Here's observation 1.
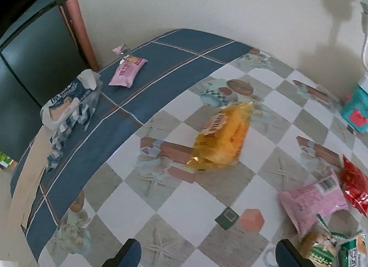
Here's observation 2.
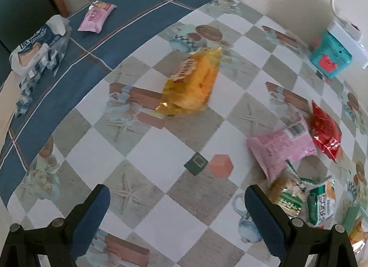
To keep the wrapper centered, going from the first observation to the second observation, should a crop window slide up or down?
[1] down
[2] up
2
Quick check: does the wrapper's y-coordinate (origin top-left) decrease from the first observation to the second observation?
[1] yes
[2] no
1
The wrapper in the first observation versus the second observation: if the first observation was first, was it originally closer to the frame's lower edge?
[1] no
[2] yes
2
